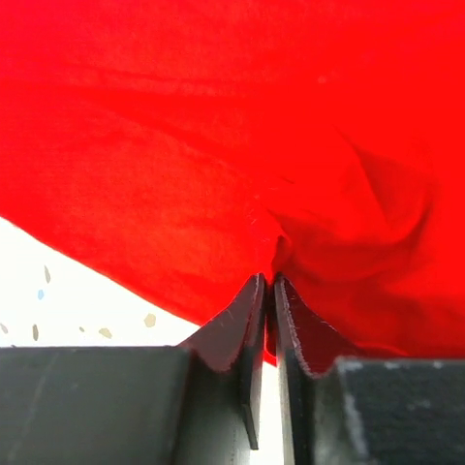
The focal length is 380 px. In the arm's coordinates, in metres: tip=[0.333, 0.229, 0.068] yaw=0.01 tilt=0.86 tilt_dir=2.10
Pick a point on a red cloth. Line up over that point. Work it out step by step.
Red cloth: at (375, 150)
Spot straight below the gripper: (307, 266)
Gap right in the picture ≈ 0.026 m
Gap up in the picture ≈ 0.054 m
Picture right, in the arm's axes = (cos(yaw), sin(yaw)) = (cos(0.01), sin(0.01)) = (1.000, 0.010)
Picture up, in the arm's axes = (-sin(yaw), cos(yaw)) = (-0.010, 1.000)
Move = gap right * picture right + gap up * picture up = 0.026 * (1.000, 0.010) + 0.054 * (-0.010, 1.000) = (0.025, 0.054) m
Target = tip + move = (0.333, 0.229) + (0.025, 0.054) = (0.358, 0.283) m
Distance to move = sqrt(0.025^2 + 0.054^2) = 0.060 m
Lined up before the move (within 0.02 m)? 0.060 >= 0.02, so no
